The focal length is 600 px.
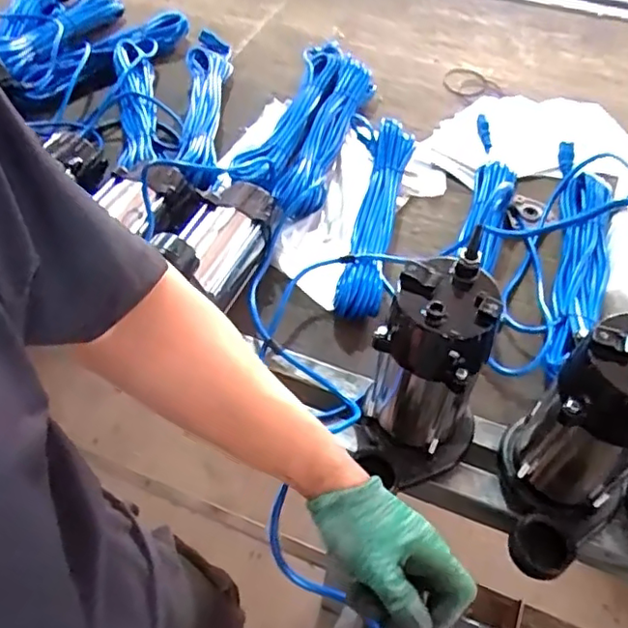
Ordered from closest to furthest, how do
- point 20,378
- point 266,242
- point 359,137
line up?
point 20,378 < point 266,242 < point 359,137

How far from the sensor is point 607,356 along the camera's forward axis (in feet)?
1.492

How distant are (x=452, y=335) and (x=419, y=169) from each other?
55.3cm

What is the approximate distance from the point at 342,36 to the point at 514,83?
0.350 meters

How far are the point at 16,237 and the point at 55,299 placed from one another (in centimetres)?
6.9

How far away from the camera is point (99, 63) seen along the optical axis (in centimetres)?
104.6

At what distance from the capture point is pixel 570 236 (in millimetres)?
801

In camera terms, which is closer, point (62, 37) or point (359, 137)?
point (359, 137)

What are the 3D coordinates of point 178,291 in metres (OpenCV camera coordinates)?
(-0.100, -0.017, 0.438)

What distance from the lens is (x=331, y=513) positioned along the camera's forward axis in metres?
0.476

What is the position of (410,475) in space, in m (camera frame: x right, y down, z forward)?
(0.099, 0.167, 0.616)

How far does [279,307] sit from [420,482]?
0.936 ft

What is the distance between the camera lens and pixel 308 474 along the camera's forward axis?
473 millimetres

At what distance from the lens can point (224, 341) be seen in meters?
0.464

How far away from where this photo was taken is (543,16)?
1252mm

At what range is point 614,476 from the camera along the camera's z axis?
0.572 meters

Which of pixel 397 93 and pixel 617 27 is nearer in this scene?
pixel 397 93

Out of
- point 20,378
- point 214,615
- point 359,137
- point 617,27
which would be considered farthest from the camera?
point 617,27

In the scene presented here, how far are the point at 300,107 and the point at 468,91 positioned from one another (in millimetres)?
342

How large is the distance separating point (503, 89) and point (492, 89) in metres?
0.030

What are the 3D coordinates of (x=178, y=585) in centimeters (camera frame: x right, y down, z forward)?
(-13.0, 26.0, 57.1)

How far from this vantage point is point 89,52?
104.0 centimetres

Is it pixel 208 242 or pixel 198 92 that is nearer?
pixel 208 242
